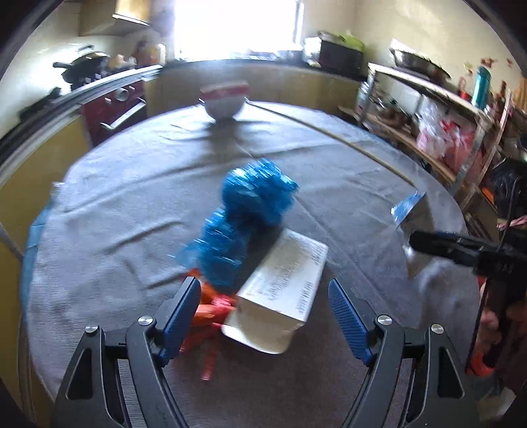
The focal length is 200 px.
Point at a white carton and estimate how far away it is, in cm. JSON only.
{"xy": [283, 280], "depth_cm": 14.1}
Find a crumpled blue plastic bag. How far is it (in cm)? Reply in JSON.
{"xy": [250, 210], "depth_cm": 18.5}
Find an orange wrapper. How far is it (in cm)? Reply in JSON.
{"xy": [210, 306], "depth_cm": 13.6}
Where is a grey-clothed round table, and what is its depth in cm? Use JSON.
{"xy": [109, 210], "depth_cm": 21.9}
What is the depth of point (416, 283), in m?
0.181
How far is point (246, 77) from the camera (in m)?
1.135
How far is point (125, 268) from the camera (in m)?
0.168
